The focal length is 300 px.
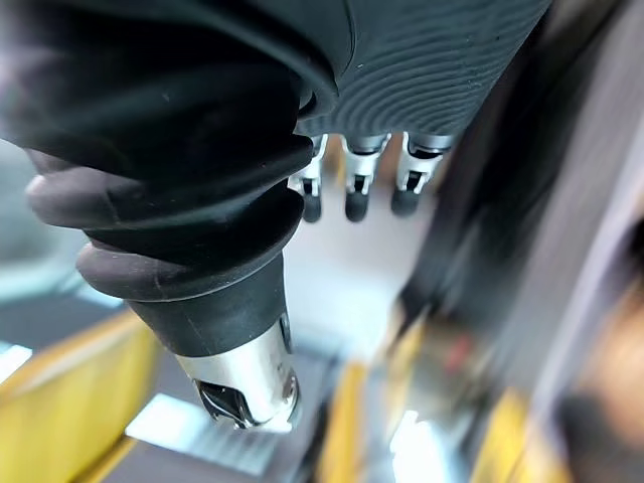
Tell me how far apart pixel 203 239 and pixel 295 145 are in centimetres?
2.8

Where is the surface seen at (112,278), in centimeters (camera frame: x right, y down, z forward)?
(-4.2, 0.5, 6.4)

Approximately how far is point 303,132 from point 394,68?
41mm

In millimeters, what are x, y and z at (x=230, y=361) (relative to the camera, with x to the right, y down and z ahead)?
(-24, 32, 91)

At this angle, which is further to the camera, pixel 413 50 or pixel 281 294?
pixel 281 294

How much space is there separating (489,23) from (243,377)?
109 millimetres

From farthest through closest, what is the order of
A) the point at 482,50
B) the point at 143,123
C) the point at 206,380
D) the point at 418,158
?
1. the point at 418,158
2. the point at 206,380
3. the point at 482,50
4. the point at 143,123

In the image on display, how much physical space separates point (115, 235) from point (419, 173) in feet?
0.444

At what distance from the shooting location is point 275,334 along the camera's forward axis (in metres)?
0.098

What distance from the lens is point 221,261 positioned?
6.6cm

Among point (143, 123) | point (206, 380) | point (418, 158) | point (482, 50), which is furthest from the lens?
point (418, 158)

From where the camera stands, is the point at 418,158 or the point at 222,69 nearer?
the point at 222,69

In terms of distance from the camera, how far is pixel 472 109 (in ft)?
0.304

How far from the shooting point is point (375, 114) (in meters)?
0.088

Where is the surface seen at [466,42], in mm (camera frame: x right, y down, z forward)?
(32, -44, 64)

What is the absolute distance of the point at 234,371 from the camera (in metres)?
0.093

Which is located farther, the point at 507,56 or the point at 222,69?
the point at 507,56

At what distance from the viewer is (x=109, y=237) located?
0.063 m

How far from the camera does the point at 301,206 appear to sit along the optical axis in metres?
0.082

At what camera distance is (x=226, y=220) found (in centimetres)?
6.6

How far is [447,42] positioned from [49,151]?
0.248 feet

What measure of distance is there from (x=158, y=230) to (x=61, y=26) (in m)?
0.035

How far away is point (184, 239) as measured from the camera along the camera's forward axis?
0.066 m
